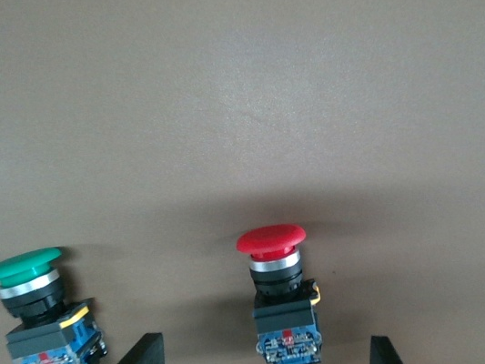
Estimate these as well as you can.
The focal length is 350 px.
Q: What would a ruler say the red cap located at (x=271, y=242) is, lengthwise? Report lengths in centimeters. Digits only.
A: 3.7
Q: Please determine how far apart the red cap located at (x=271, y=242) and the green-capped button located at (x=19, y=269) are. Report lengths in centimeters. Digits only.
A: 13.6
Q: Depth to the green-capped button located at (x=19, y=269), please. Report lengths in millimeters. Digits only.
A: 187
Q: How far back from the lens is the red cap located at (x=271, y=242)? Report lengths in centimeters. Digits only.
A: 18.9
